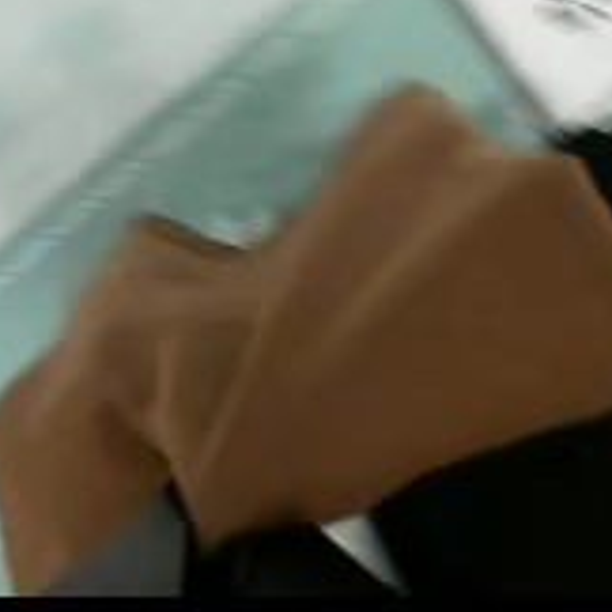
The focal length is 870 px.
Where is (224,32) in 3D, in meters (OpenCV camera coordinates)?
(-0.048, -0.162, 0.514)

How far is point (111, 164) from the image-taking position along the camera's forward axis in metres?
0.524

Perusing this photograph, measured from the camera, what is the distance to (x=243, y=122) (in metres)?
0.515

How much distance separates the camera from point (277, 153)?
1.689ft

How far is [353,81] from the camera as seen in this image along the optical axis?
508mm

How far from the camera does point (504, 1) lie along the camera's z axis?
498 millimetres

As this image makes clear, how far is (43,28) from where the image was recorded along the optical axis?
0.522 metres

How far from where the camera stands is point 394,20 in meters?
0.504

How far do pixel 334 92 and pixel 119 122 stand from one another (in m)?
0.131

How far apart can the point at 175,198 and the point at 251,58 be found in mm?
93

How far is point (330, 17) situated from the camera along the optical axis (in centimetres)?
50.8

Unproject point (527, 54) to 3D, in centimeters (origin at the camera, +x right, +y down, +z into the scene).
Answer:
(12.0, -13.8, 49.8)

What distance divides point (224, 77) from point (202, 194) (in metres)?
0.070

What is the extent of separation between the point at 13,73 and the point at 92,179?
8.3 cm

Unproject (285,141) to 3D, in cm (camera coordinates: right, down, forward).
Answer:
(-1.2, -9.7, 51.4)

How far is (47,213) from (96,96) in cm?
7.8

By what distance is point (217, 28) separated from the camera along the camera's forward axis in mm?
514

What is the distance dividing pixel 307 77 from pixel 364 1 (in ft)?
0.170
